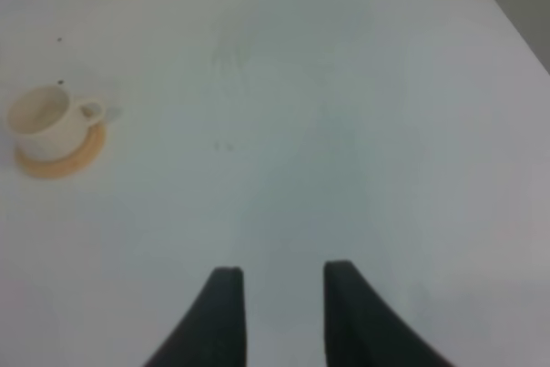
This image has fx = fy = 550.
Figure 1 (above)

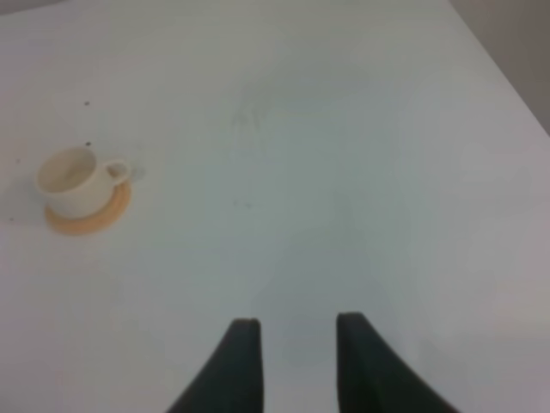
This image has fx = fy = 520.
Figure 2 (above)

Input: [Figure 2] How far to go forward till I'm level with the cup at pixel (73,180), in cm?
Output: 35.3cm
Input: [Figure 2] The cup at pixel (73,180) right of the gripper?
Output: No
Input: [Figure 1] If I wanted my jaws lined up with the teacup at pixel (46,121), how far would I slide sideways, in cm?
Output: 17.4cm to the left
